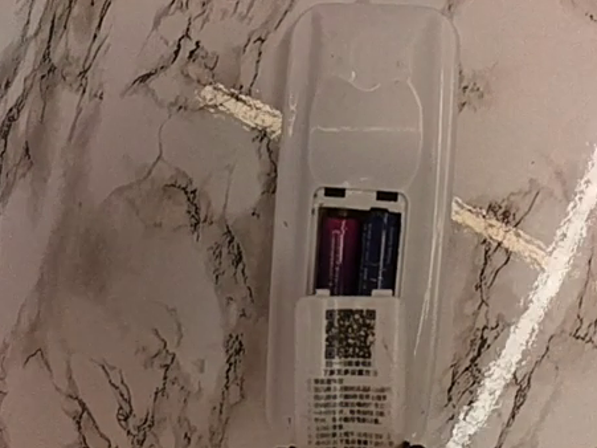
[INFO] the spot at x=368, y=259 depth (m): 0.11
[INFO] spatial distance the spot at x=262, y=159 to the spot at x=74, y=84 (m): 0.09
[INFO] the spot at x=115, y=212 depth value (m): 0.15
[INFO] the spot at x=200, y=346 camera depth (m): 0.15
[INFO] farther object (the spot at x=499, y=369 | the spot at x=74, y=84): spot at x=74, y=84
[INFO] farther from camera (the spot at x=262, y=159 vs the spot at x=363, y=353): spot at x=262, y=159
[INFO] true distance the spot at x=200, y=346 to the spot at x=115, y=212 (m): 0.06
